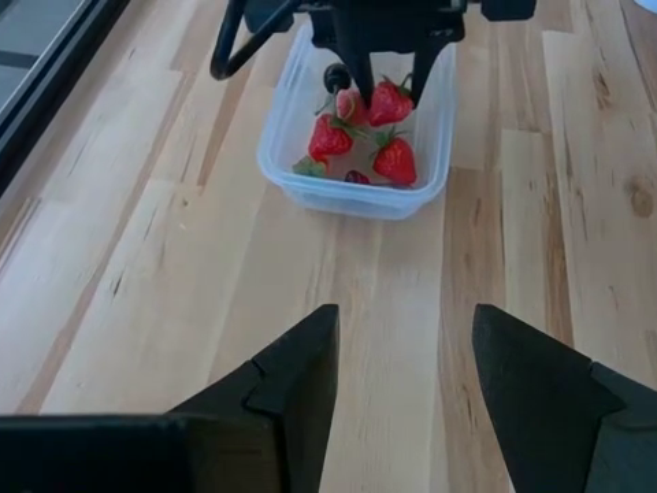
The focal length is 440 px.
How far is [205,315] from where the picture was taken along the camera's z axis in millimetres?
285

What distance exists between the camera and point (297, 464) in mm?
69

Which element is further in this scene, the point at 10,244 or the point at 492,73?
the point at 492,73

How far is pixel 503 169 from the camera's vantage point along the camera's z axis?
1.089 ft

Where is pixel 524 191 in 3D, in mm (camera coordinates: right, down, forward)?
(148, -42, 321)

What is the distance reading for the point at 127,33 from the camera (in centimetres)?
41.5

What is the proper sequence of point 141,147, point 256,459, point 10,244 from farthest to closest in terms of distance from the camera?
point 141,147
point 10,244
point 256,459

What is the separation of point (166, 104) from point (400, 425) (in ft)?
0.988

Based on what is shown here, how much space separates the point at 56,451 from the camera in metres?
0.037

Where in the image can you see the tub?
(414, 181)

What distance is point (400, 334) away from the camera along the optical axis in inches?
10.78

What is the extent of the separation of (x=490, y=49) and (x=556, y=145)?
120mm

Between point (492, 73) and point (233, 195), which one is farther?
point (492, 73)

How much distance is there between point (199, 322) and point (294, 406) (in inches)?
9.06

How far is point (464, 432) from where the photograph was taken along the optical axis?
0.809ft

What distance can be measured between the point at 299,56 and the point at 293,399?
35.2 centimetres

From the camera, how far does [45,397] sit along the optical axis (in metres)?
0.265

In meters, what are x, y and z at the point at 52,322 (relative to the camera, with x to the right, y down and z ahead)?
(-0.167, 0.046, 0.287)
